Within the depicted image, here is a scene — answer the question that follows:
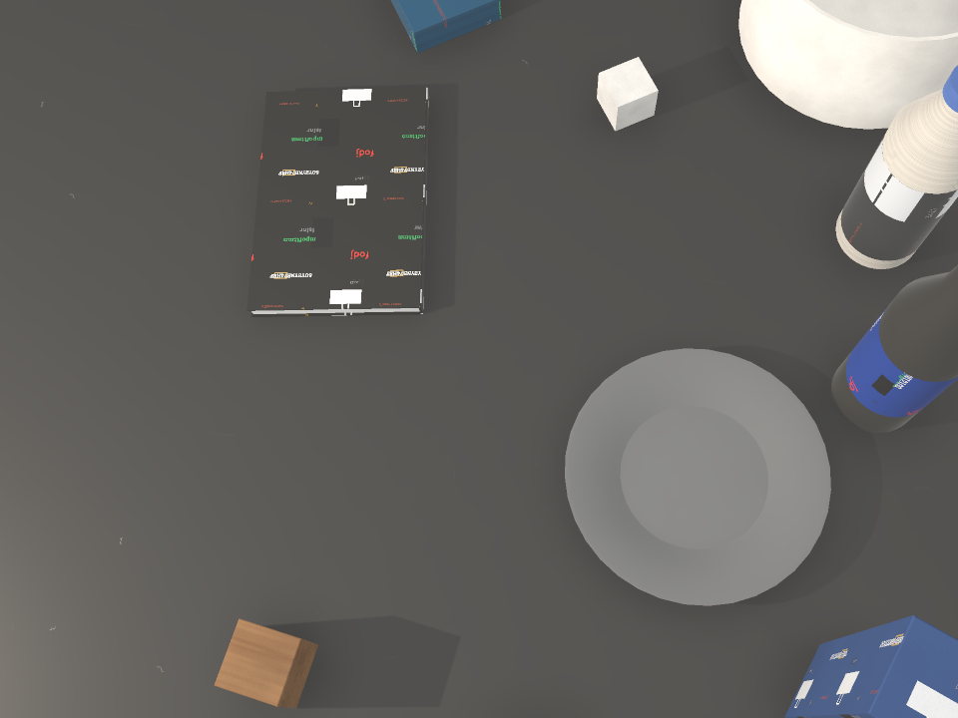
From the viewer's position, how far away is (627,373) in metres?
0.741

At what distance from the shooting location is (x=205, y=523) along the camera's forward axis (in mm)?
740

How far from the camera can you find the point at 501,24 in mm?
869

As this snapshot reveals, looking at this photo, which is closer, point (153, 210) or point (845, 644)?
point (845, 644)

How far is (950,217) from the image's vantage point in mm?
784

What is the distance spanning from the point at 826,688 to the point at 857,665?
47mm

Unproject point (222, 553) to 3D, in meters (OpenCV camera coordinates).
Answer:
(-0.182, 0.138, 0.732)

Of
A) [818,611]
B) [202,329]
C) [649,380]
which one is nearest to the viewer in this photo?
[818,611]

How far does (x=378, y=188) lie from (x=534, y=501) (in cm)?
27.3

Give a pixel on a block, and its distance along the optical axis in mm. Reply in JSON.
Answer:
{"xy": [627, 94], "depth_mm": 798}

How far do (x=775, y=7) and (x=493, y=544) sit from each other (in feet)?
1.445

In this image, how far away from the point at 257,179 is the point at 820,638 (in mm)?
544

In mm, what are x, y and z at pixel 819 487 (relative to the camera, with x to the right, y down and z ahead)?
(233, 88, 706)

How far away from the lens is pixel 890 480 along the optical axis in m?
0.720

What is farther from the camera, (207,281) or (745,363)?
(207,281)

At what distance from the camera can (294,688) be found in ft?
2.213

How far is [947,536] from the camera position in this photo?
0.705 metres

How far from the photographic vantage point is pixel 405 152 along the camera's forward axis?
81.7 cm
